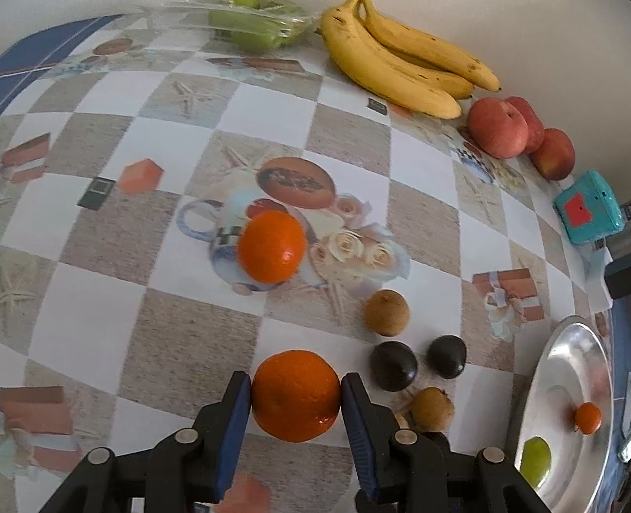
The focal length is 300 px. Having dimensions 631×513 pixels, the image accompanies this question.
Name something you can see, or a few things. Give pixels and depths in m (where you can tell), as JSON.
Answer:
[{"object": "teal box", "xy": [588, 208]}, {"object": "orange tangerine", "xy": [295, 395], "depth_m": 0.103}]

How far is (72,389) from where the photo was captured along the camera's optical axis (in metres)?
0.11

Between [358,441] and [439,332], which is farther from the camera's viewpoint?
[439,332]

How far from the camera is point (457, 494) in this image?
0.06m

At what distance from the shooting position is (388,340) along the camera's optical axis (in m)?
0.17

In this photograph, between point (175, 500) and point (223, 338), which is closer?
point (175, 500)

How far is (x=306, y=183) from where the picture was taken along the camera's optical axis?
0.20 meters

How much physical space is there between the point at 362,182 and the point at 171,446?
0.641 feet

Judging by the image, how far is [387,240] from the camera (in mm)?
198

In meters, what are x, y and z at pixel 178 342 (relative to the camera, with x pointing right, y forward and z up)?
(-0.070, 0.138, -0.043)

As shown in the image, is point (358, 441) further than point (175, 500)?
Yes

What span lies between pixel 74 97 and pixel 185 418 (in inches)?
11.03

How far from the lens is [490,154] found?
0.955ft

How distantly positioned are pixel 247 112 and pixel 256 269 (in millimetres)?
138

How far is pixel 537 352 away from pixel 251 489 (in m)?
0.25

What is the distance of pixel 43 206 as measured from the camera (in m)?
0.14

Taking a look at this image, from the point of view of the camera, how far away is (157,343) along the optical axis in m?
0.13

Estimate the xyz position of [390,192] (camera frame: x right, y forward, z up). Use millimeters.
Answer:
(55, 214, 48)
